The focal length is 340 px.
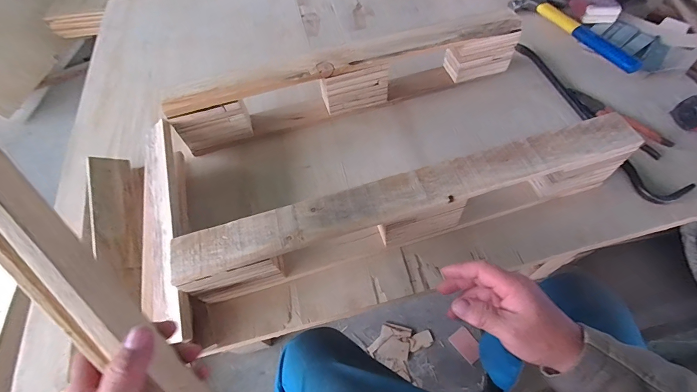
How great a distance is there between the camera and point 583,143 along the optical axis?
1.541 feet

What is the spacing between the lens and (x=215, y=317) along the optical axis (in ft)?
1.612

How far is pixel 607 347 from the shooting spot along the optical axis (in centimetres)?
31.7

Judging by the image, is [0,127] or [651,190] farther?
[0,127]

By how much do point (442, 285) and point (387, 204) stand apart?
4.81 inches

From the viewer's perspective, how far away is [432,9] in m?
0.833

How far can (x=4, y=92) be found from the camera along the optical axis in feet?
5.732

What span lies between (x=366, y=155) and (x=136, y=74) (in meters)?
0.576

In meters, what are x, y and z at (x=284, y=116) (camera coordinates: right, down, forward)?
(-0.129, -0.160, 0.678)

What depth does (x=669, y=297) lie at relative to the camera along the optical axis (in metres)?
0.941

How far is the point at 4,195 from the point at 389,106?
1.867 feet

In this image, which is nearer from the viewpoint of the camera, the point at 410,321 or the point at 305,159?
the point at 305,159

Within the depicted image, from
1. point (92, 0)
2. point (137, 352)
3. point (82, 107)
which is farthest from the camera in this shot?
point (92, 0)

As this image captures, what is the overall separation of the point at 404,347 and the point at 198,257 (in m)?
0.805

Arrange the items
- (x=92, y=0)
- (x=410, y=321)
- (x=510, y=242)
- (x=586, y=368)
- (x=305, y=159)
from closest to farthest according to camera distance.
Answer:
(x=586, y=368) < (x=510, y=242) < (x=305, y=159) < (x=410, y=321) < (x=92, y=0)

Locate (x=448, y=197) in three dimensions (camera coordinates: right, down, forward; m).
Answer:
(0.133, 0.002, 0.443)

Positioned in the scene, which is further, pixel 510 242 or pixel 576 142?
pixel 510 242

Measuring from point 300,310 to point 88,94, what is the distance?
68.4 centimetres

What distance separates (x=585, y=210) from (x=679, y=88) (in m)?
0.364

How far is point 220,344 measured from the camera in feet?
1.548

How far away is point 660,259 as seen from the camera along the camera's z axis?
36.36 inches

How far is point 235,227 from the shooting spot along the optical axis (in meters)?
0.438

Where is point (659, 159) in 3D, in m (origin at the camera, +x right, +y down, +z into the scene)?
(0.549, -0.065, 0.579)
